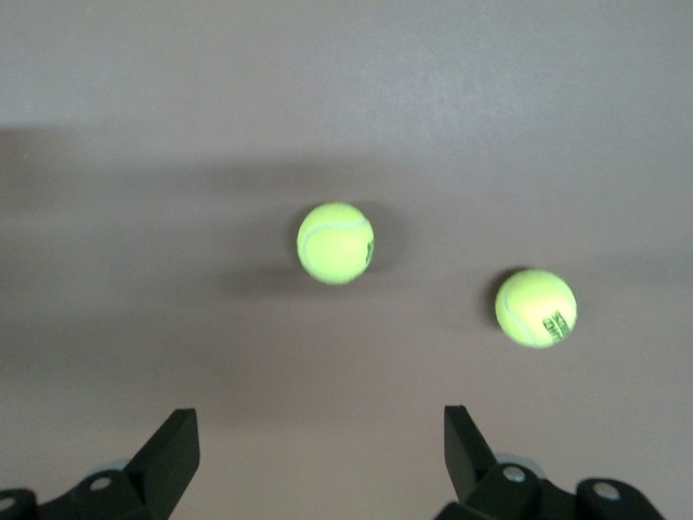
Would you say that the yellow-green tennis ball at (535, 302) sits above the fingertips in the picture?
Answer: yes
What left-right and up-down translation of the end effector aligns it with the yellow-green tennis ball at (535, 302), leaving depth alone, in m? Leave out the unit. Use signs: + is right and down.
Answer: (0.169, -0.003)
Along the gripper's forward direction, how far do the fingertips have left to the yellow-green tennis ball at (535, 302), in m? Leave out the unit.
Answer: 0.187
